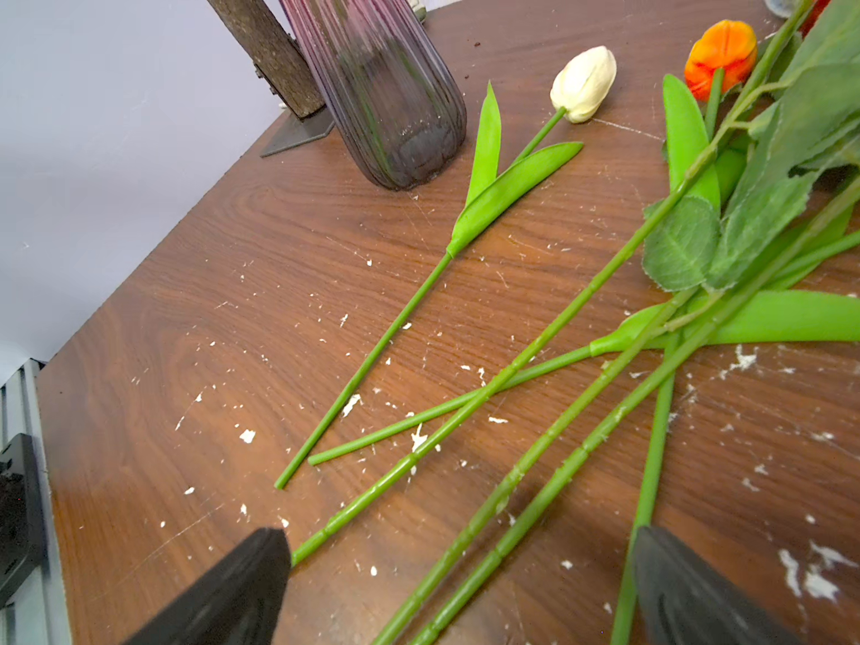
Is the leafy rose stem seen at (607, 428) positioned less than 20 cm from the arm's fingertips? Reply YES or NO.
YES
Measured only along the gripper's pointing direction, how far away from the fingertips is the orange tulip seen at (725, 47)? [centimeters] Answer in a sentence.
The axial distance from the jaws to the orange tulip seen at (725, 47) is 18.1 cm.
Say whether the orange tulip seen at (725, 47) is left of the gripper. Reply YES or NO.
NO
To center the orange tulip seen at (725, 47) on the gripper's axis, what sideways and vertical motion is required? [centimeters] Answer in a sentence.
The alignment correction needed for the orange tulip seen at (725, 47) in the gripper's frame is 14.9 cm to the right and 12.7 cm up.
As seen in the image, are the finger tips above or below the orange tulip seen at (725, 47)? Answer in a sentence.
The finger tips appear below the orange tulip seen at (725, 47) in the image.
